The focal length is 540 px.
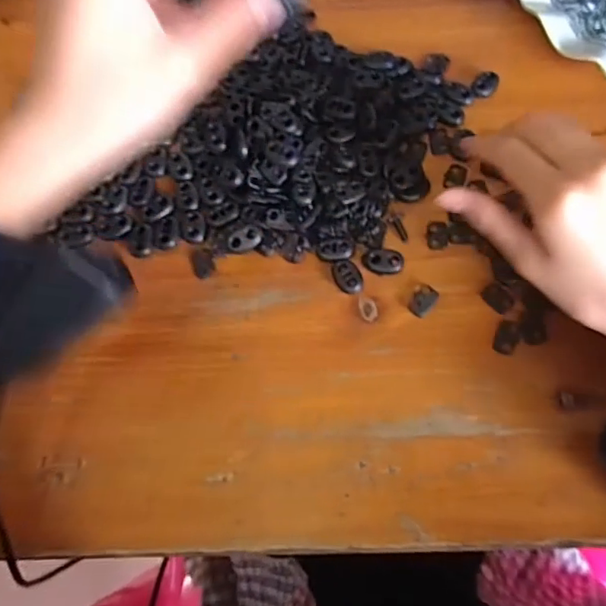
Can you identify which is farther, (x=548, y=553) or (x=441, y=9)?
(x=548, y=553)

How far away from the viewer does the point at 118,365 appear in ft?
1.065

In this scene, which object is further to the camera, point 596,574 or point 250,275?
point 596,574

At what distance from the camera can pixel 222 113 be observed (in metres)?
0.363

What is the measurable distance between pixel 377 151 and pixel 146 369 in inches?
7.32

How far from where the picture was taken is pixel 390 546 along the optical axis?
27.2 centimetres

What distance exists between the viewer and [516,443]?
272mm

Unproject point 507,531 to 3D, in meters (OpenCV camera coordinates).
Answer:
(0.102, 0.113, 0.266)

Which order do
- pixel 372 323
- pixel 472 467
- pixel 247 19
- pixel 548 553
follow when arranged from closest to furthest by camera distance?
pixel 247 19 → pixel 472 467 → pixel 372 323 → pixel 548 553

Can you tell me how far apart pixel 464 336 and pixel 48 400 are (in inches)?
8.97

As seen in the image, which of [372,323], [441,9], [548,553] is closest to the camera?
[372,323]

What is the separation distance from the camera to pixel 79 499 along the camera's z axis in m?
0.309

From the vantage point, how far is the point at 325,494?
0.943ft

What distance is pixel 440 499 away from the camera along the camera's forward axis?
0.906 ft

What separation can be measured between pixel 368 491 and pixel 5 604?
2.548ft

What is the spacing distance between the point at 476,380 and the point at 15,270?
22.0cm

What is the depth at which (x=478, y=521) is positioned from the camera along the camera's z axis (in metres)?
0.271

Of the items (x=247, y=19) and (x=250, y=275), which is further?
(x=250, y=275)

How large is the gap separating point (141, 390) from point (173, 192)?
122 millimetres

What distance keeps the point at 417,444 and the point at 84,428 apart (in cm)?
17.8

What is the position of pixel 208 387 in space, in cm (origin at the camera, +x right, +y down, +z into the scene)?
(-4.9, 4.5, 31.6)

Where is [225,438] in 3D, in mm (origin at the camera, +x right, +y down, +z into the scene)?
(-38, 71, 305)

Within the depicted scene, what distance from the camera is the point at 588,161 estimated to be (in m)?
0.220
